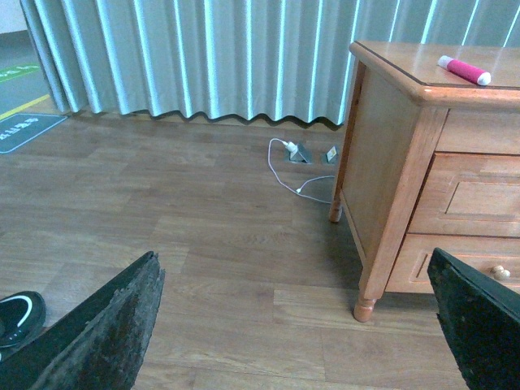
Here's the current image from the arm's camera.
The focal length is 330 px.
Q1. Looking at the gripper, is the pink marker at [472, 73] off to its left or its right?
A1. right

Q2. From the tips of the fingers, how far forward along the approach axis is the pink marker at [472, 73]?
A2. 36.2 cm

